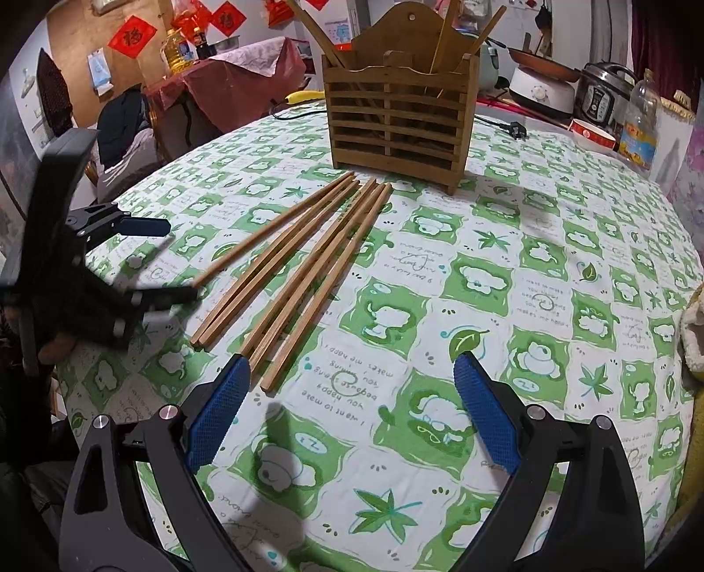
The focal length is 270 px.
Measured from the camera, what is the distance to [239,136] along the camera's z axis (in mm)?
452

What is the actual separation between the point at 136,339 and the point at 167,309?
0.129 ft

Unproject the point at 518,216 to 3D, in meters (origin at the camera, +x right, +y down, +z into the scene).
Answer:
(0.150, -0.059, 0.208)

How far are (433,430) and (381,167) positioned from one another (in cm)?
24.2

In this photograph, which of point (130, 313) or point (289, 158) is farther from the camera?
point (289, 158)

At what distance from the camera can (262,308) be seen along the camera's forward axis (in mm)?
163

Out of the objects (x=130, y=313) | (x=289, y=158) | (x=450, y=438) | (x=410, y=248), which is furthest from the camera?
(x=289, y=158)

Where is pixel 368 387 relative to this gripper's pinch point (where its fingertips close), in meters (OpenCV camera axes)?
(0.006, 0.015, -0.005)

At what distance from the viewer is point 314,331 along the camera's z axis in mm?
149

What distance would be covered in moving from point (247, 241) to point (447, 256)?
0.154 meters

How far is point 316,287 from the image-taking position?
0.560 feet

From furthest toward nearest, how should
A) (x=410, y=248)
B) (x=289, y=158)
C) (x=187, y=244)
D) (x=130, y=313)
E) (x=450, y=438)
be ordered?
(x=289, y=158), (x=187, y=244), (x=410, y=248), (x=130, y=313), (x=450, y=438)

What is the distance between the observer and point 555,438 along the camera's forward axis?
52mm

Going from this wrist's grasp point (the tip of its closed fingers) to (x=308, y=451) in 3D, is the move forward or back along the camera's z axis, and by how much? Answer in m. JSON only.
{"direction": "back", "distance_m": 0.026}

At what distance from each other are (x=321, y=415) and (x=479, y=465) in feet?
0.257

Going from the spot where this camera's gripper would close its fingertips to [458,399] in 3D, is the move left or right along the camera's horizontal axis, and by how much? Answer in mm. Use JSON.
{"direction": "right", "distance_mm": 50}

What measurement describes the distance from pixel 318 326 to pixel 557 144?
0.533m

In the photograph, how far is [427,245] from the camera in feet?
0.622

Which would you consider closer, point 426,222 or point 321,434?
point 321,434

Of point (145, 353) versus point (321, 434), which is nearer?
point (321, 434)

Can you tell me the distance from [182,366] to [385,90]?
0.268 metres

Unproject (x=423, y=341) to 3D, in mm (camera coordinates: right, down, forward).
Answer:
(38, 32, 139)

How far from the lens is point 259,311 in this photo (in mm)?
161

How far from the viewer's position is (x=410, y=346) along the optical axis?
13.8cm

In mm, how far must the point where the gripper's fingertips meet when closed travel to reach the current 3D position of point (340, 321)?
29

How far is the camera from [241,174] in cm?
30.5

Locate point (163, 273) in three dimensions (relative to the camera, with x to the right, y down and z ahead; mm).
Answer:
(-163, -7, 192)
